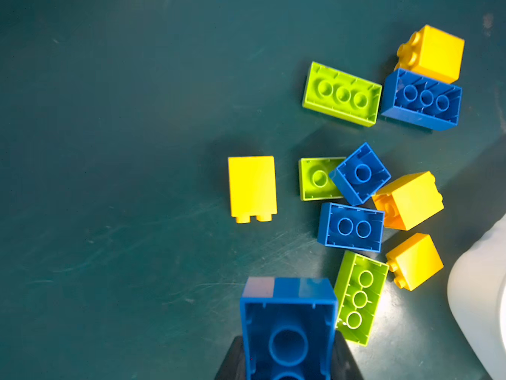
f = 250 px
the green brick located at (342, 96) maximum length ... 6.5 centimeters.
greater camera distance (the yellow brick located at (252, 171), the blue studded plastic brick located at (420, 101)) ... The blue studded plastic brick.
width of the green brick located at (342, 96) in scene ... 3.6 centimeters.
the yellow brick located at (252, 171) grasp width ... 3.2 centimeters.
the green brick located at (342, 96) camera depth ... 21.3 centimeters.
